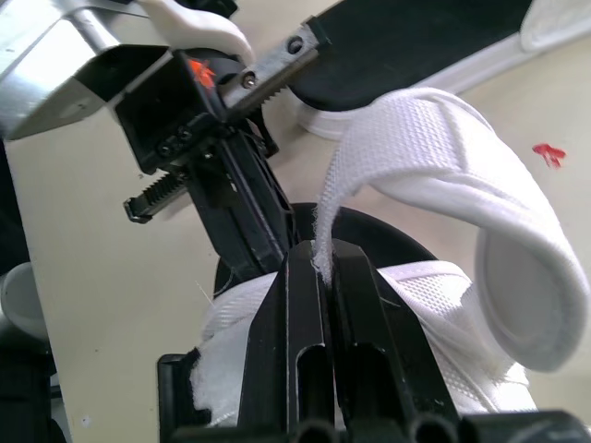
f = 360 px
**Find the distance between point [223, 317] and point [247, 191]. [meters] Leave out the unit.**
0.045

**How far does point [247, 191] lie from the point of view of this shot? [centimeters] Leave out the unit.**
12.8

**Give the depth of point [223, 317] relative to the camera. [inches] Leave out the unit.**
4.1

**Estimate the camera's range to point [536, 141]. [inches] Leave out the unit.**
6.8

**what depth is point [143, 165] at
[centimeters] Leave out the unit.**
12.1

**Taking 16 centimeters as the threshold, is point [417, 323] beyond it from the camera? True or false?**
false

